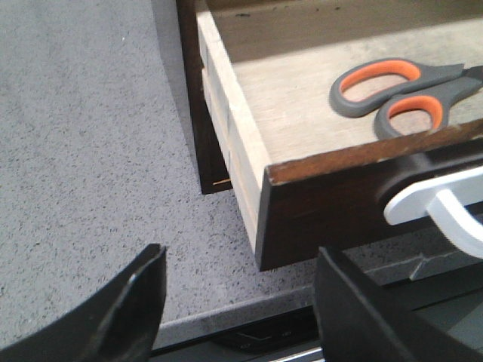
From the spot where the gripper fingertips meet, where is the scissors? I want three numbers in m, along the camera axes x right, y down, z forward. (0.133, -0.086, 0.145)
